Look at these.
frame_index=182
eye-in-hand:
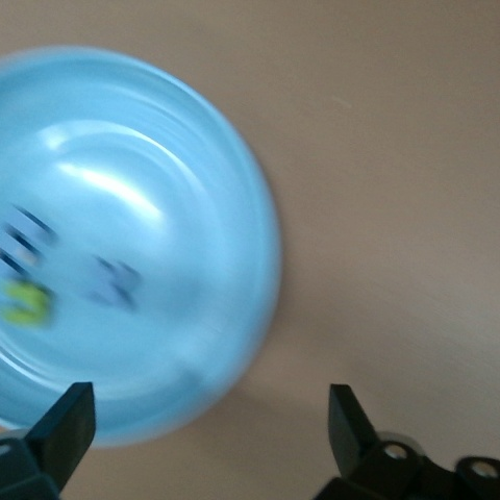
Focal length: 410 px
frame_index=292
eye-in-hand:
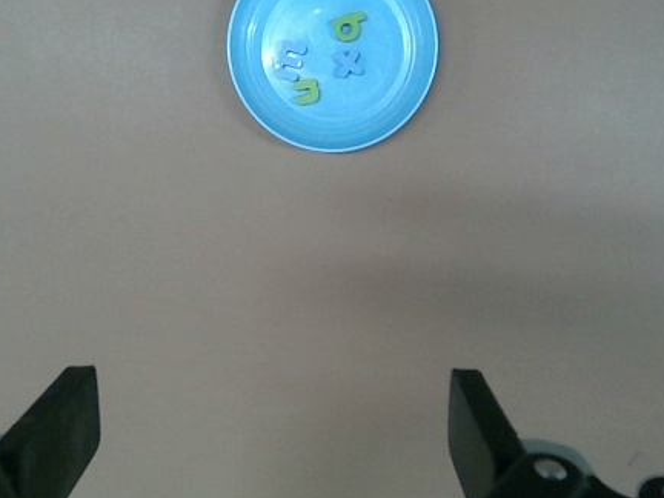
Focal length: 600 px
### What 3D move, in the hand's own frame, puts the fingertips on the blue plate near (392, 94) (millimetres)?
Right: 89mm / up: 106mm / forward: 428mm.

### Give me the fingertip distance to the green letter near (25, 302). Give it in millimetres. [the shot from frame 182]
126mm.

